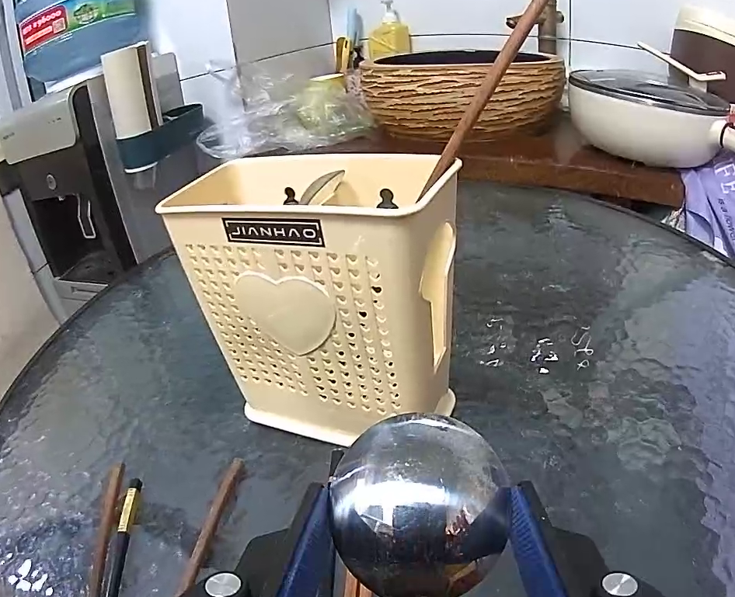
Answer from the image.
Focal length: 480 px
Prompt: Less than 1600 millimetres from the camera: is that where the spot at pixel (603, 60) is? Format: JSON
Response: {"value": true}

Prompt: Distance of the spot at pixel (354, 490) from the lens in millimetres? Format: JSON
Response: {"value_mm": 109}

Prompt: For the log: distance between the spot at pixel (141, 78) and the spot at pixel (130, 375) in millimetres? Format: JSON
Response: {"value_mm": 593}

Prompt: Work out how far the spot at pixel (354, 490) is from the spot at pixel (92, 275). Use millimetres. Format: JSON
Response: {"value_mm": 1053}

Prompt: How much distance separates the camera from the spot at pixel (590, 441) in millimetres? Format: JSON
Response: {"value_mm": 257}

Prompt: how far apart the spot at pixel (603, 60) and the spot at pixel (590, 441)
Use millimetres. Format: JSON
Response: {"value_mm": 1008}

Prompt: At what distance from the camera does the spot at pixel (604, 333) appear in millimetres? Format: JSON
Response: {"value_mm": 340}

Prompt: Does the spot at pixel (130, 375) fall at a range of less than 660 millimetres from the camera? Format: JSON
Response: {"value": true}

